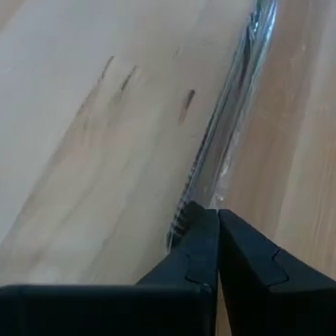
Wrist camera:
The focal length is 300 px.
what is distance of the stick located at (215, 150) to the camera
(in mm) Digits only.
116

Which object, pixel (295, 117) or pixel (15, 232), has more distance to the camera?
pixel (295, 117)

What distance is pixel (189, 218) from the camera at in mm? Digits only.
107

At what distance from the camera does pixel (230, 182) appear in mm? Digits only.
113

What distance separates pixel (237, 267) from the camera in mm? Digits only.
75

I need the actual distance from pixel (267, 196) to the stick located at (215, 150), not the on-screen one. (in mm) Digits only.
26

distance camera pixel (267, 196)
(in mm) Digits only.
112

